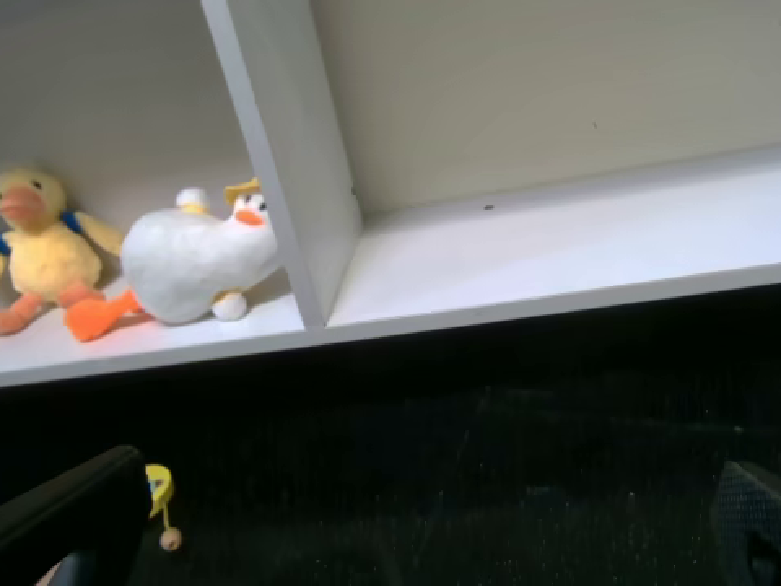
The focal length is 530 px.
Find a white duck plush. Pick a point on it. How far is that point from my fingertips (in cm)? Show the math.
Where the fingertips would meet: pixel (404, 487), depth: about 9.7 cm
White duck plush: pixel (194, 259), depth: about 33.9 cm
Ahead = object depth - fingertip depth = 33.9 - 9.7 = 24.2 cm
Right of the fingertips: about -13.3 cm
Down from the fingertips: about -5.9 cm
Straight-line distance = sqrt(ahead^2 + right^2 + down^2) = sqrt(24.2^2 + (-13.3)^2 + (-5.9)^2) = 28.2 cm
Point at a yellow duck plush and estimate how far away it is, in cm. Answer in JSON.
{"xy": [31, 244], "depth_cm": 42.6}
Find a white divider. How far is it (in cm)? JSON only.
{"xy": [283, 163], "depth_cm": 29.5}
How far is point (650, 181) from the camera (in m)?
0.44
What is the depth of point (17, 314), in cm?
42.1
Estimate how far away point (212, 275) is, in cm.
34.5
